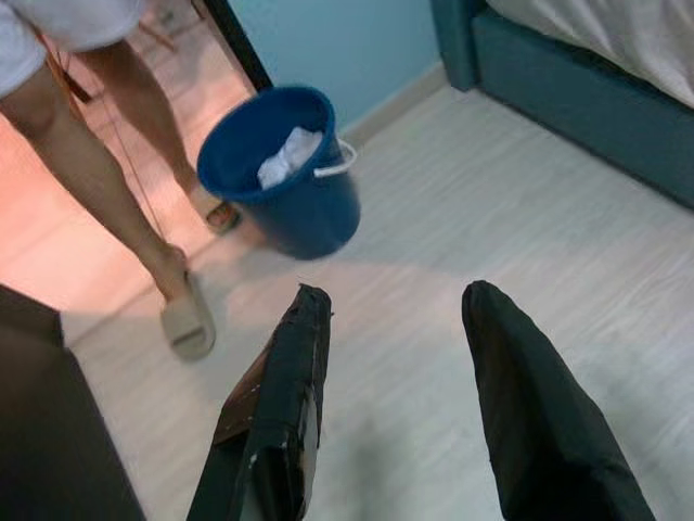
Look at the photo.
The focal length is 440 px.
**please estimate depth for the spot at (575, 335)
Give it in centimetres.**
73.4

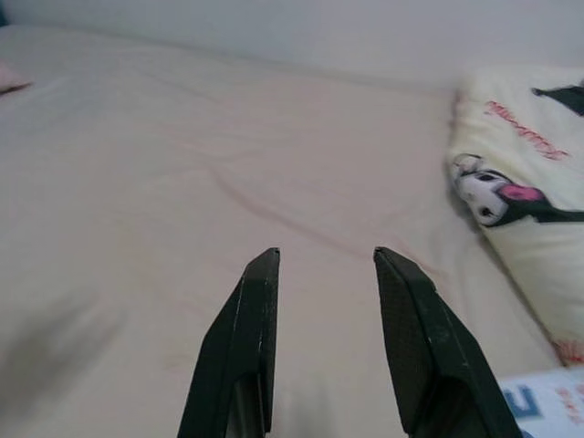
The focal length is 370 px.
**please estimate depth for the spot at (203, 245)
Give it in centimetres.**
48.0

